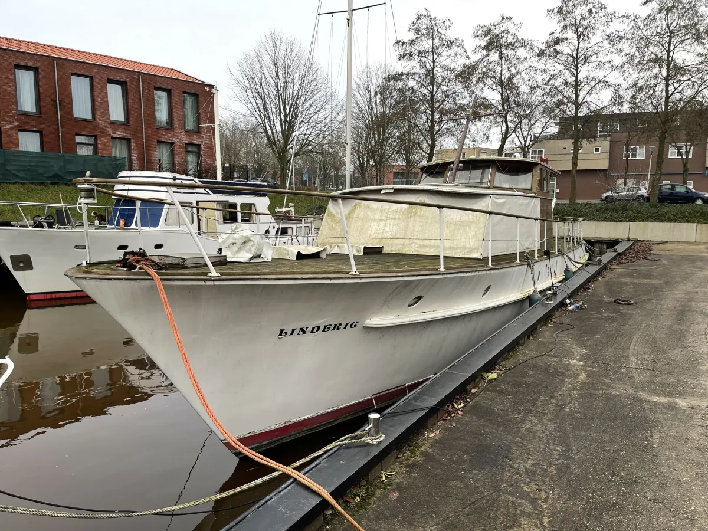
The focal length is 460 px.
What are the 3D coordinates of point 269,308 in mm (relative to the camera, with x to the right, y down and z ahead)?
(-775, 394, 4254)

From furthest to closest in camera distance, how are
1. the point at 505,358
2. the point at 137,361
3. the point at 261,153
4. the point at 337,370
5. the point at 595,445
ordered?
the point at 261,153 → the point at 137,361 → the point at 505,358 → the point at 337,370 → the point at 595,445

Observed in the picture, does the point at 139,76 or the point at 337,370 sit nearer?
the point at 337,370

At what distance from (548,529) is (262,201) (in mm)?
16146

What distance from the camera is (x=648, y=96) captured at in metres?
22.4

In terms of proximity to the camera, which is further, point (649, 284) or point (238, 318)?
point (649, 284)

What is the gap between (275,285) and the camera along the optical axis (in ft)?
13.5

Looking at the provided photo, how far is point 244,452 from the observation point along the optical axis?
11.8ft

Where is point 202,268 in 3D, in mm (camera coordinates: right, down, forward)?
(-1460, 26, 4453)

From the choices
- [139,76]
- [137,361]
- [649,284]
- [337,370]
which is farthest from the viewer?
[139,76]

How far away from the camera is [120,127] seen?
2577 centimetres

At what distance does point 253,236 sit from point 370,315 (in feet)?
5.27

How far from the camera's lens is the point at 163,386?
7516 mm

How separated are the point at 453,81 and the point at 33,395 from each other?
74.0 feet

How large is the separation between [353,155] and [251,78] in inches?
305

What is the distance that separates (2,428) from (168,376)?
366 cm

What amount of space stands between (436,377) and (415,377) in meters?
0.97

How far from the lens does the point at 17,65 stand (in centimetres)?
2298

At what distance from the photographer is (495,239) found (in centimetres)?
762

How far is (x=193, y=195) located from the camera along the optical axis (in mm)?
14906

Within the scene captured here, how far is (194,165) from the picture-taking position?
28.5 metres

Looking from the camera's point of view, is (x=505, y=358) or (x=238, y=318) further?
(x=505, y=358)

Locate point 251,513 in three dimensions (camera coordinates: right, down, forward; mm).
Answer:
(-661, 1592, 2963)
